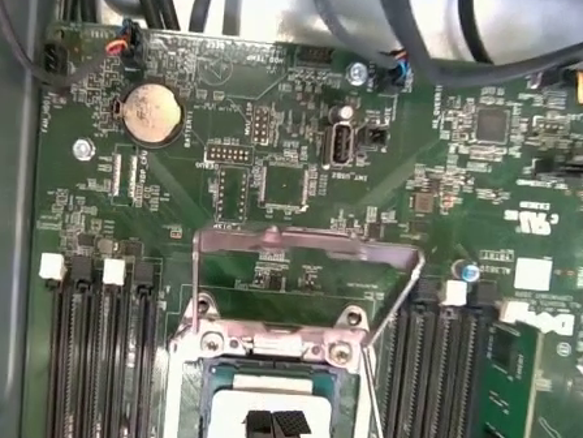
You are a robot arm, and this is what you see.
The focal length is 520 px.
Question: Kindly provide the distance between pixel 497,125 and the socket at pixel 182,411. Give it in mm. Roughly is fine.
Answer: 157 mm

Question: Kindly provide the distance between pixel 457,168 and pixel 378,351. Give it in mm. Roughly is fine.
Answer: 74 mm

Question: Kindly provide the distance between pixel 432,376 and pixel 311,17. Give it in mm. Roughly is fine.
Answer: 143 mm

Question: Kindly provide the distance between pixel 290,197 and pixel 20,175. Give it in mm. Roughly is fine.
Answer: 95 mm

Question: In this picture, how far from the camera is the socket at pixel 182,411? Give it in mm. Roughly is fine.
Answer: 185 mm

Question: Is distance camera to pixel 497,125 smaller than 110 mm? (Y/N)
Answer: N

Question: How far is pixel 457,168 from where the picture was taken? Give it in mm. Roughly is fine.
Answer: 197 mm

